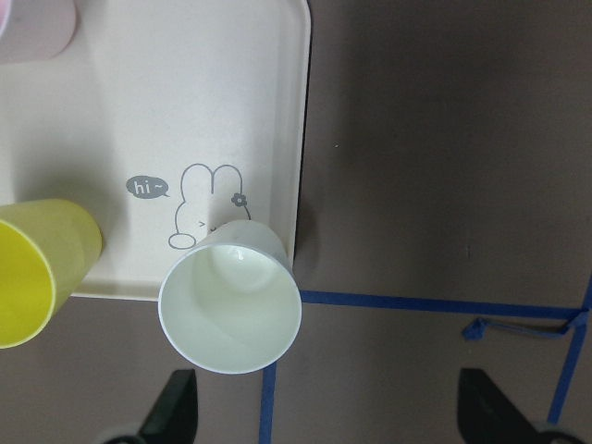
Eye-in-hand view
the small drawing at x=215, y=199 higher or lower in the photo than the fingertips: higher
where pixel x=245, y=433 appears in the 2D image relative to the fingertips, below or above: below
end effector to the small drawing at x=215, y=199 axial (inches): 5.7
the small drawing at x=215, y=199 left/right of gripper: left
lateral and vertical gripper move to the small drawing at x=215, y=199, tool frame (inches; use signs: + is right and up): (-2.8, 2.3)
